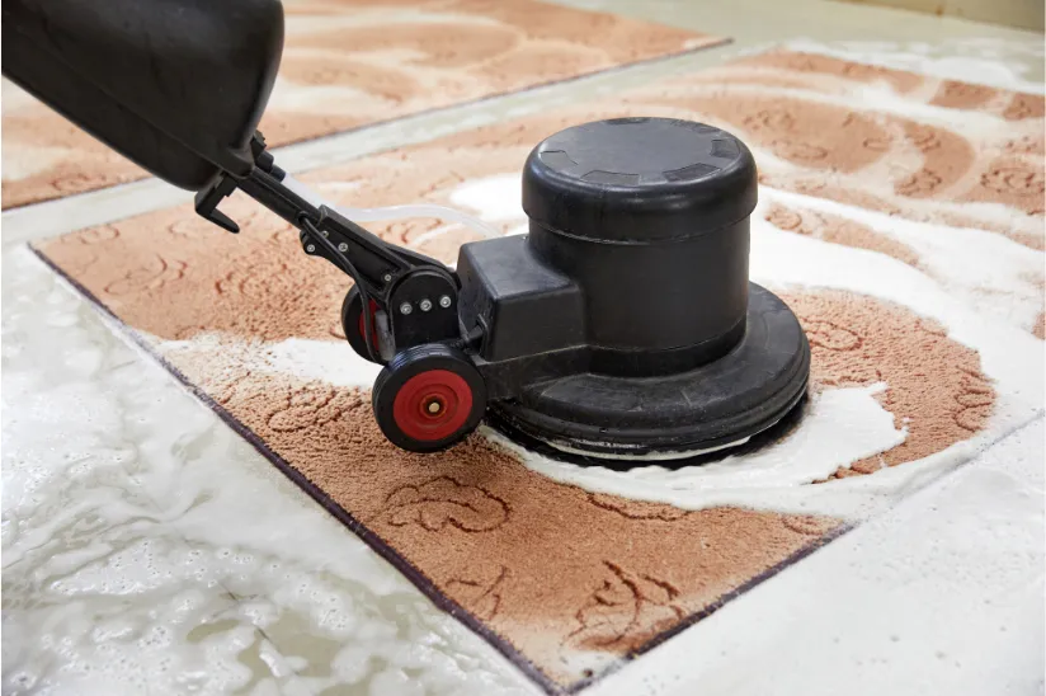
For a two-finger grasp, how wide is the cylindrical motor casing at (x=648, y=235) (metres)?
Answer:
Something like 0.28 meters.
Measure longest side of the black machine base at (x=672, y=398). [metres]
Answer:
Around 0.41 meters long.
Let me know the depth of the cylindrical motor casing at (x=648, y=235). [metres]
Answer:
Looks like 1.93 meters.
